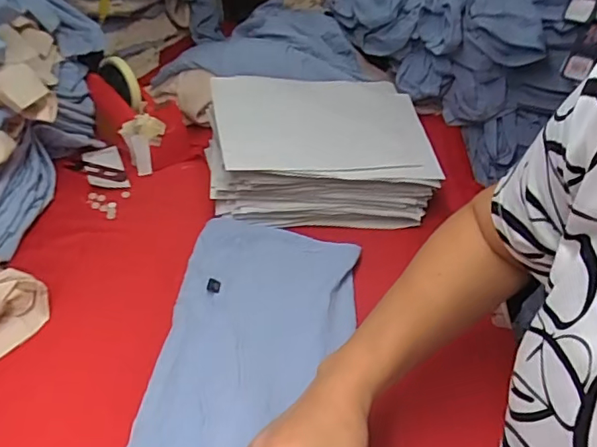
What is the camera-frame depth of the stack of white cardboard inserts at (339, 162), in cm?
70.6
